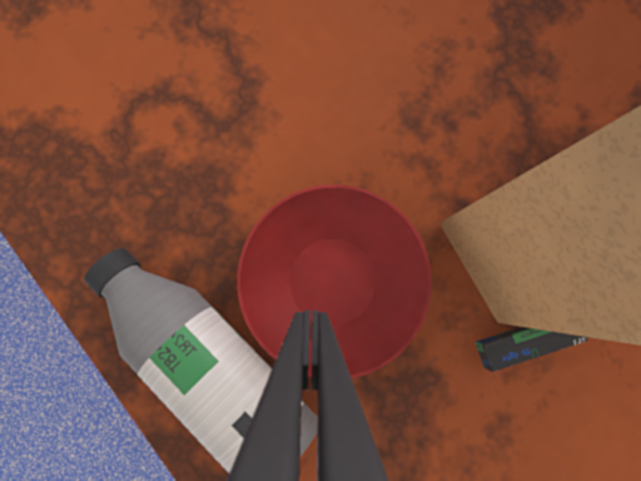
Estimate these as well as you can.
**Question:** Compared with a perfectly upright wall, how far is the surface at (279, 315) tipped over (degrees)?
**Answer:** 46

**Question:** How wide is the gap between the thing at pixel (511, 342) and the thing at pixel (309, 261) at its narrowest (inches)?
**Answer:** 2

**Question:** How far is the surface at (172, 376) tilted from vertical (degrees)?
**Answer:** 75

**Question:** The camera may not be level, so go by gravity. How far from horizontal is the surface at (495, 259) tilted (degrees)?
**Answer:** 90

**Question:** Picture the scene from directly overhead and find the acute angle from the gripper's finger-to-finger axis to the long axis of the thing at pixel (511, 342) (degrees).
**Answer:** 18

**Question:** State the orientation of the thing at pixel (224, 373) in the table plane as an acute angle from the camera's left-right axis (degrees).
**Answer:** 45

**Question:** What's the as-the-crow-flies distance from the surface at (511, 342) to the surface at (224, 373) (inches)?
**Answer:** 7

